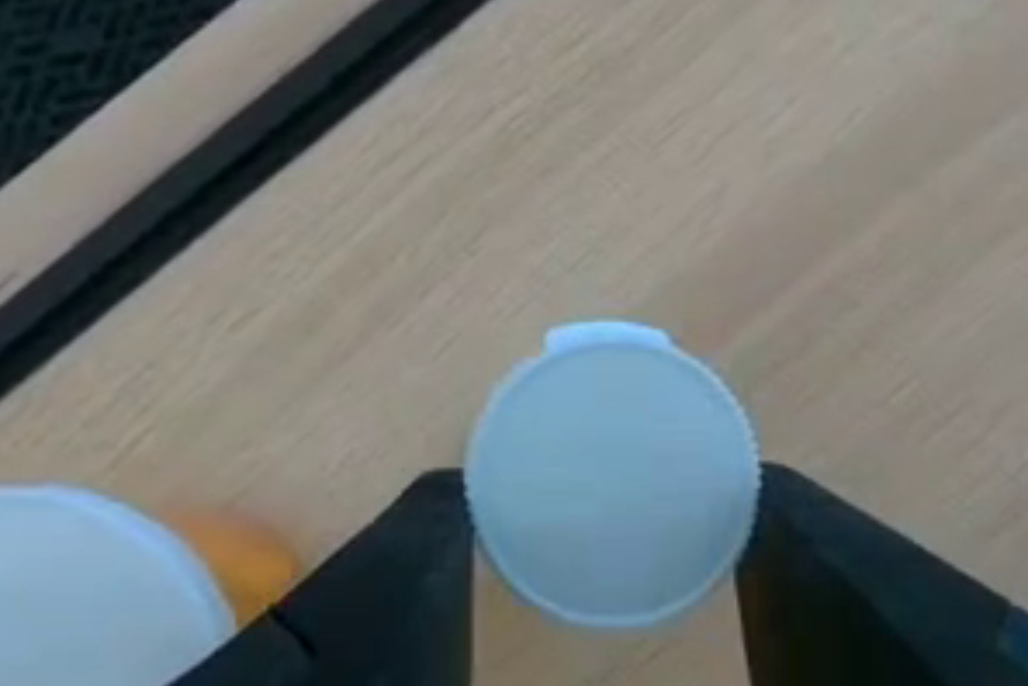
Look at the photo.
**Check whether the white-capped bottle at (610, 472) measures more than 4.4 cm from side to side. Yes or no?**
no

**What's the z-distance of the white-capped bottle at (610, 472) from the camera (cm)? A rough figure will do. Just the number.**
10

